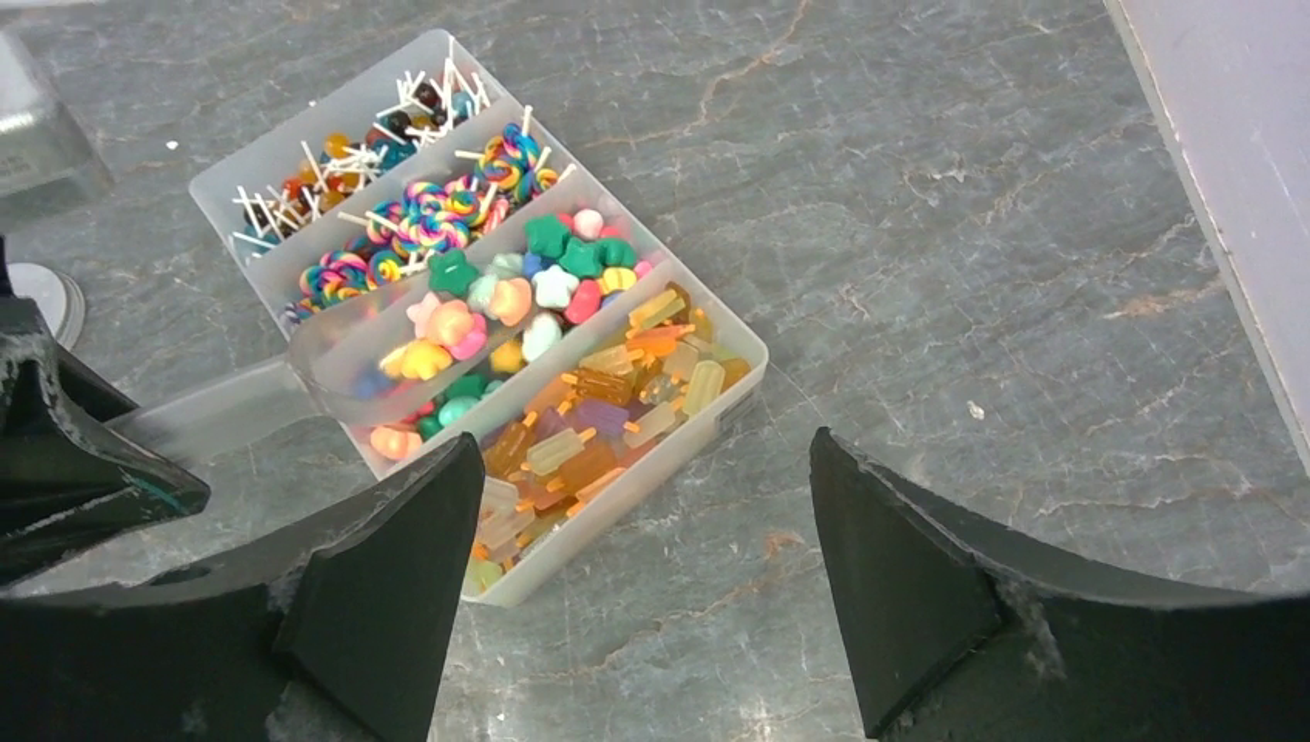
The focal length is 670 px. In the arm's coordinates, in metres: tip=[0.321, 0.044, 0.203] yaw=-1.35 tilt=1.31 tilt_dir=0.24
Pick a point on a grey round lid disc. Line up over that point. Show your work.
Grey round lid disc: pixel (51, 282)
Where the gripper would land: (678, 567)
Gap right in the image ~ -0.376 m
Gap up in the image ~ 0.169 m
Image right, in the arm's axes = (cos(yaw), sin(yaw)) = (cos(-1.35), sin(-1.35)) = (0.219, -0.976)
Image up, in the arm's axes = (-sin(yaw), cos(yaw)) = (0.976, 0.219)
Move = gap right * image right + gap up * image up = -0.376 * (0.219, -0.976) + 0.169 * (0.976, 0.219) = (0.083, 0.404) m
Target = tip + move = (0.321, 0.044) + (0.083, 0.404) = (0.404, 0.448) m
Distance to move = sqrt(0.083**2 + 0.404**2) = 0.412 m
Lined up to begin with (within 0.02 m)? 0.412 >= 0.02, so no
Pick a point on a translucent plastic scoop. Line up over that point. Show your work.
Translucent plastic scoop: pixel (252, 416)
Where the gripper would land: (678, 567)
Gap right in the image ~ -0.169 m
Gap up in the image ~ 0.048 m
Image right, in the arm's axes = (cos(yaw), sin(yaw)) = (cos(-1.35), sin(-1.35)) = (0.219, -0.976)
Image up, in the arm's axes = (-sin(yaw), cos(yaw)) = (0.976, 0.219)
Move = gap right * image right + gap up * image up = -0.169 * (0.219, -0.976) + 0.048 * (0.976, 0.219) = (0.010, 0.175) m
Target = tip + move = (0.321, 0.044) + (0.010, 0.175) = (0.331, 0.219) m
Distance to move = sqrt(0.010**2 + 0.175**2) = 0.175 m
Lined up to begin with (within 0.02 m)? 0.175 >= 0.02, so no
